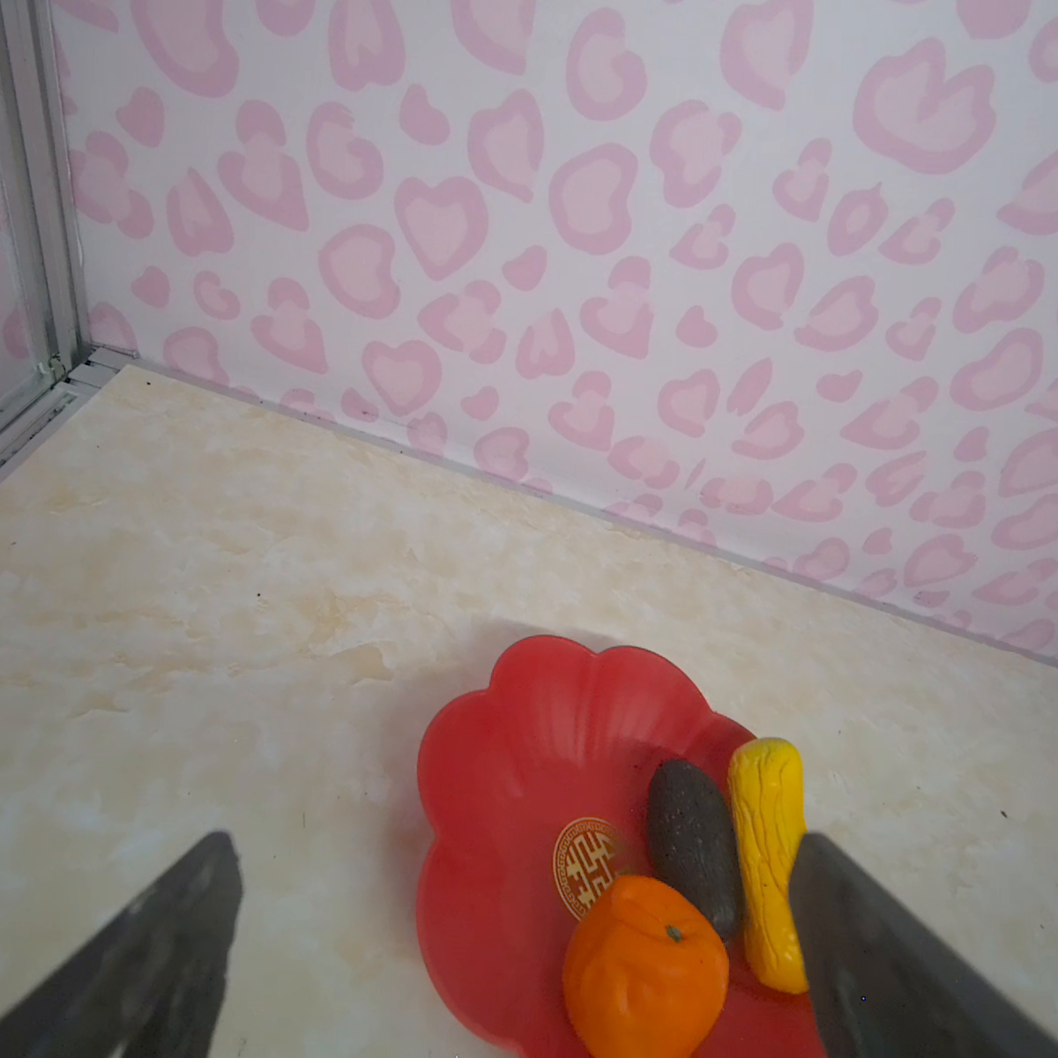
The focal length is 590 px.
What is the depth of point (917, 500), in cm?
60.8
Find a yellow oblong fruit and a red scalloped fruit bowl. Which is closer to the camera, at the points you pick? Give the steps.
Yellow oblong fruit: pixel (769, 799), depth ≈ 34.3 cm
Red scalloped fruit bowl: pixel (545, 751), depth ≈ 39.0 cm
Compare the depths: 34.3 < 39.0
Answer: yellow oblong fruit
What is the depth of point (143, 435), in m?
0.469
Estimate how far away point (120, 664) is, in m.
0.346
